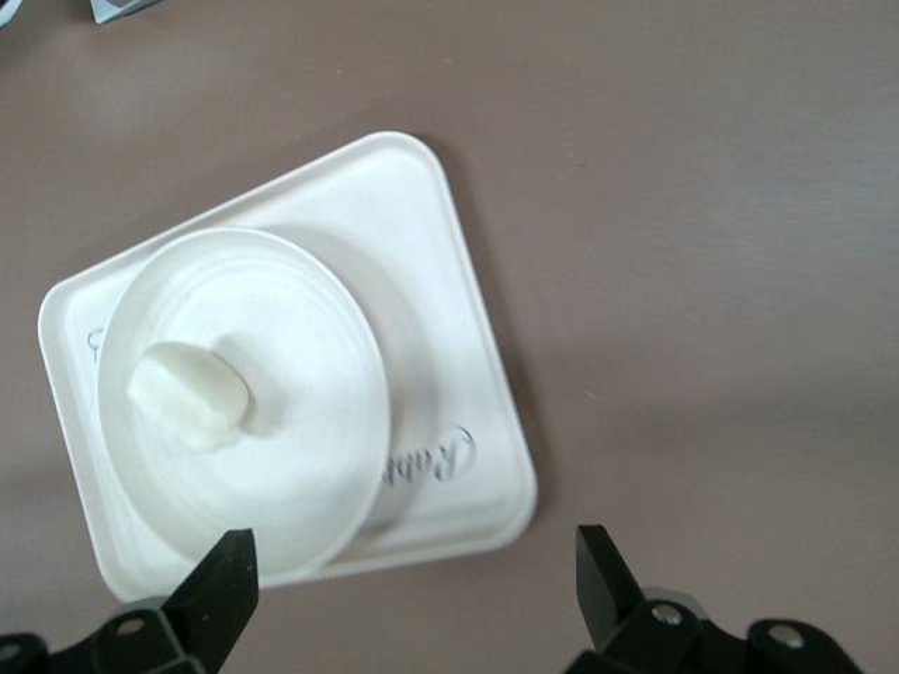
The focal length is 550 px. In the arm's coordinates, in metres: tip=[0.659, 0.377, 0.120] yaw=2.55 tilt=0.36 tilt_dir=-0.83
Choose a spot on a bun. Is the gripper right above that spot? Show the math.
Bun: pixel (188, 395)
Where the gripper would land: (508, 451)
Gap right in the image ≈ -0.160 m
Gap up in the image ≈ 0.028 m
Image right, in the arm's axes = (cos(yaw), sin(yaw)) = (cos(2.55), sin(2.55)) = (-0.830, 0.558)
Image up, in the arm's axes = (-sin(yaw), cos(yaw)) = (-0.558, -0.830)
Move = gap right * image right + gap up * image up = -0.160 * (-0.830, 0.558) + 0.028 * (-0.558, -0.830) = (0.117, -0.113) m
New position = tip + move = (0.659, 0.377) + (0.117, -0.113) = (0.776, 0.264) m
Distance to move = sqrt(0.117^2 + (-0.113)^2) = 0.163 m
Lined up (within 0.02 m)? 0.163 >= 0.02, so no
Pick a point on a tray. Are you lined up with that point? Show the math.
Tray: pixel (441, 266)
Where the gripper would land: (508, 451)
Gap right in the image ≈ -0.034 m
Gap up in the image ≈ 0.093 m
Image right, in the arm's axes = (cos(yaw), sin(yaw)) = (cos(2.55), sin(2.55)) = (-0.830, 0.558)
Image up, in the arm's axes = (-sin(yaw), cos(yaw)) = (-0.558, -0.830)
Move = gap right * image right + gap up * image up = -0.034 * (-0.830, 0.558) + 0.093 * (-0.558, -0.830) = (-0.024, -0.096) m
New position = tip + move = (0.659, 0.377) + (-0.024, -0.096) = (0.635, 0.281) m
Distance to move = sqrt((-0.024)^2 + (-0.096)^2) = 0.099 m
Lined up (within 0.02 m)? 0.099 >= 0.02, so no
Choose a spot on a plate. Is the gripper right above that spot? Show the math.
Plate: pixel (283, 465)
Where the gripper would land: (508, 451)
Gap right in the image ≈ -0.133 m
Gap up in the image ≈ -0.019 m
Image right, in the arm's axes = (cos(yaw), sin(yaw)) = (cos(2.55), sin(2.55)) = (-0.830, 0.558)
Image up, in the arm's axes = (-sin(yaw), cos(yaw)) = (-0.558, -0.830)
Move = gap right * image right + gap up * image up = -0.133 * (-0.830, 0.558) + (-0.019) * (-0.558, -0.830) = (0.121, -0.058) m
New position = tip + move = (0.659, 0.377) + (0.121, -0.058) = (0.780, 0.319) m
Distance to move = sqrt(0.121^2 + (-0.058)^2) = 0.134 m
Lined up (within 0.02 m)? 0.134 >= 0.02, so no
